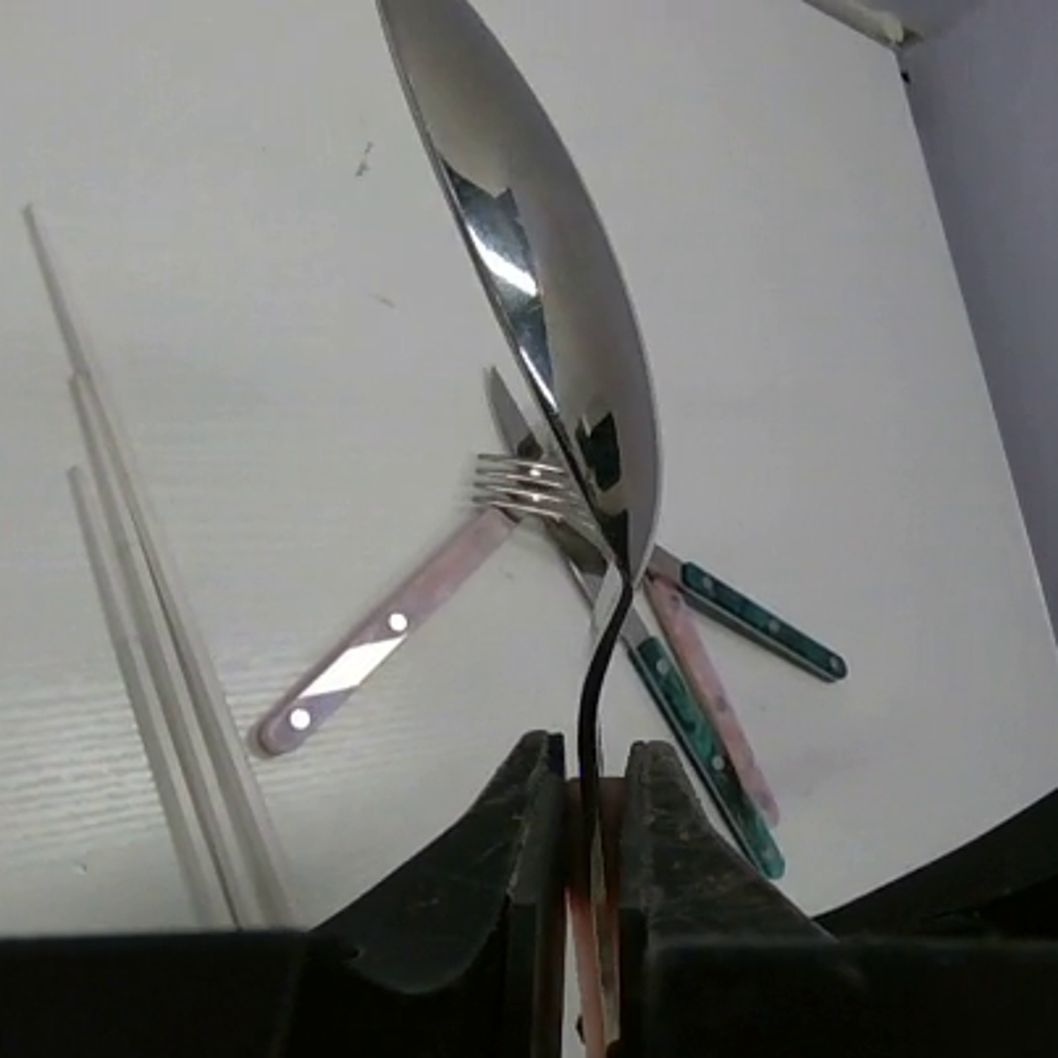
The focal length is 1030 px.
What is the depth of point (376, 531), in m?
0.34
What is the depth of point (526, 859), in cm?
9.5
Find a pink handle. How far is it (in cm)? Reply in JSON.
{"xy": [676, 618], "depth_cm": 41.5}
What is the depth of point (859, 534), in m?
0.53
